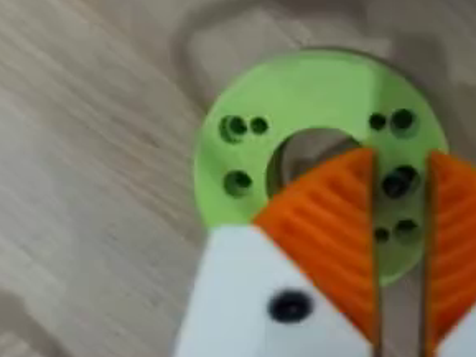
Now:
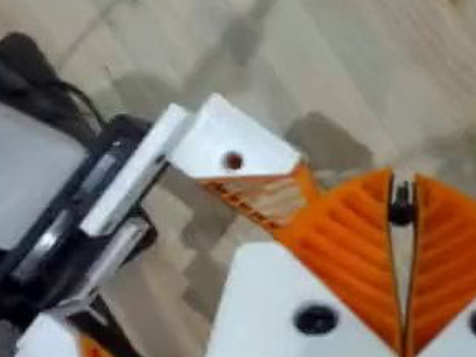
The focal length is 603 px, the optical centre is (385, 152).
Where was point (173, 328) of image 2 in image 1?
out of view
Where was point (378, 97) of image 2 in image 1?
out of view
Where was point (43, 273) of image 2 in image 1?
out of view
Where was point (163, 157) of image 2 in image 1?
out of view
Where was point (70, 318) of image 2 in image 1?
out of view
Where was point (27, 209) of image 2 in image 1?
out of view
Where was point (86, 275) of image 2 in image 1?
out of view
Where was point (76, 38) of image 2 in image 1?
out of view
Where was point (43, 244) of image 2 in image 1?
out of view
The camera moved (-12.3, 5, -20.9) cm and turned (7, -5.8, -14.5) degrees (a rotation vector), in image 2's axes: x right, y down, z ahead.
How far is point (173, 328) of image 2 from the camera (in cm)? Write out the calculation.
Same point in image 1: out of view, so can't triangulate
Depth by eye ≈ 48.0 cm
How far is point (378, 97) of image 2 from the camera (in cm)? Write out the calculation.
Same point in image 1: out of view, so can't triangulate
Depth by eye ≈ 44.8 cm
